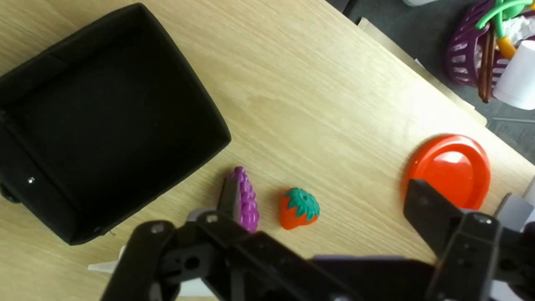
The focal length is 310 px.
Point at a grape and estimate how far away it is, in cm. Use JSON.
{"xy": [250, 209], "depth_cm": 31.7}
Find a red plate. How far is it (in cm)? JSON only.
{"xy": [453, 171], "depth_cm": 42.2}
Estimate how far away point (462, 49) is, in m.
0.537
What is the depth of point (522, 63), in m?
0.479
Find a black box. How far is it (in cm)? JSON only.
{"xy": [96, 117], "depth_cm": 29.6}
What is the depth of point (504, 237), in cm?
11.1
